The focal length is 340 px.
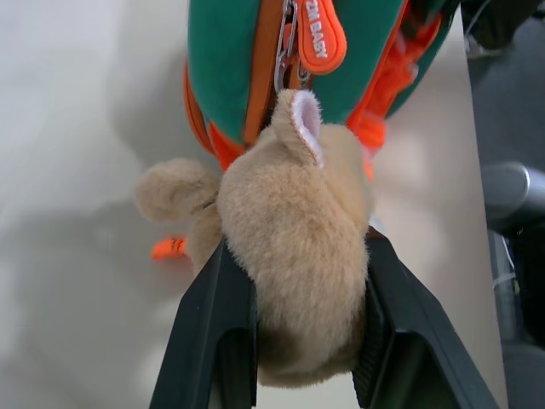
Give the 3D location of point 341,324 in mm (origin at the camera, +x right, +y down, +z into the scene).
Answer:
(13, 22, 62)

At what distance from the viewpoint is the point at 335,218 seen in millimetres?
65

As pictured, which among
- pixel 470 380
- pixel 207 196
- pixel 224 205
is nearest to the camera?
pixel 470 380

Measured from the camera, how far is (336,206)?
6.7 cm

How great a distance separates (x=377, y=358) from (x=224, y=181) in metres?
0.051

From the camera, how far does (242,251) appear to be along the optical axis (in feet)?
0.217

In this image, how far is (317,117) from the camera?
77 millimetres

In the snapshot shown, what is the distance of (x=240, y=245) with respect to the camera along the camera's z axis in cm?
6.7

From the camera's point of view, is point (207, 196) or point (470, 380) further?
point (207, 196)

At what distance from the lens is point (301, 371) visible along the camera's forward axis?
0.068m

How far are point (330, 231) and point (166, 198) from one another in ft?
0.232

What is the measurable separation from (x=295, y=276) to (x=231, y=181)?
29 mm

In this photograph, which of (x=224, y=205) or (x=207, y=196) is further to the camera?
(x=207, y=196)

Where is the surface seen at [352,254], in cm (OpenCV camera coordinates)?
(1.6, 0.9, 6.4)

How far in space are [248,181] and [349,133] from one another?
35 millimetres

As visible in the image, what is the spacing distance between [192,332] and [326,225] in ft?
0.101

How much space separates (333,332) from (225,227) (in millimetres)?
32

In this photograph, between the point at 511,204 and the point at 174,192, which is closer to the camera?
the point at 174,192

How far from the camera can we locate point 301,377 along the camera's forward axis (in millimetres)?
70

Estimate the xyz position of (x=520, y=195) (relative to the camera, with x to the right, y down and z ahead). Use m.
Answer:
(0.309, -0.014, 0.402)

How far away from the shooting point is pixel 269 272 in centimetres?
6.1

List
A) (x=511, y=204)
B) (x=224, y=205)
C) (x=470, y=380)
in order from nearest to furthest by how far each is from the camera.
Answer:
(x=470, y=380)
(x=224, y=205)
(x=511, y=204)

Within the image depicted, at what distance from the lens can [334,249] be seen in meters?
0.062
